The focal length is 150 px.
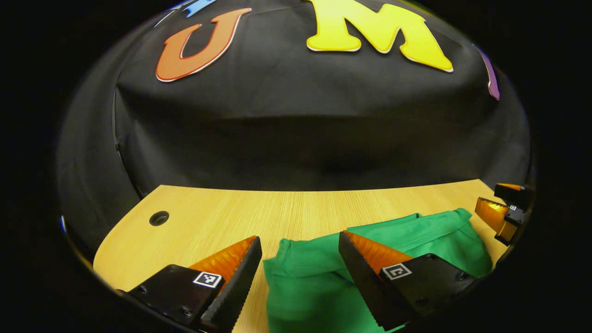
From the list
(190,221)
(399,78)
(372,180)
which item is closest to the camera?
(399,78)

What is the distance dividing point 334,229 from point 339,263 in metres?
0.070

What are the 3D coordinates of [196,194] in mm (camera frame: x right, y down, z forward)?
(-238, 74, 289)

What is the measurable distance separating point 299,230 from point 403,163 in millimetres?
261

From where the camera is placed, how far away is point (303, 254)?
0.559 feet

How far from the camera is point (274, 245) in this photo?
0.186 m

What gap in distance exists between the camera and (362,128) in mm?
227

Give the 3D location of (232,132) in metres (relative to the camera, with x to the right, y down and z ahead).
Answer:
(-0.125, -0.079, 0.262)

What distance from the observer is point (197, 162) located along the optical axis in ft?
1.031

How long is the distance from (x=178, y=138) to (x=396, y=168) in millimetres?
526

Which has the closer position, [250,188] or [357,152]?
[357,152]

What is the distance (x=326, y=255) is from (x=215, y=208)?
0.226 meters

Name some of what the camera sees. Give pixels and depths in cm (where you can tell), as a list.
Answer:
- pale wood-grain worktop (277, 208): 26.3 cm
- shirt (323, 278)

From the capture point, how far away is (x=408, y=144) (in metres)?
0.229

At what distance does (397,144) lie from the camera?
0.233 metres

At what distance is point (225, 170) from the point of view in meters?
0.319

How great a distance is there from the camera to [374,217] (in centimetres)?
22.5

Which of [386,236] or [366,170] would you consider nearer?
[386,236]
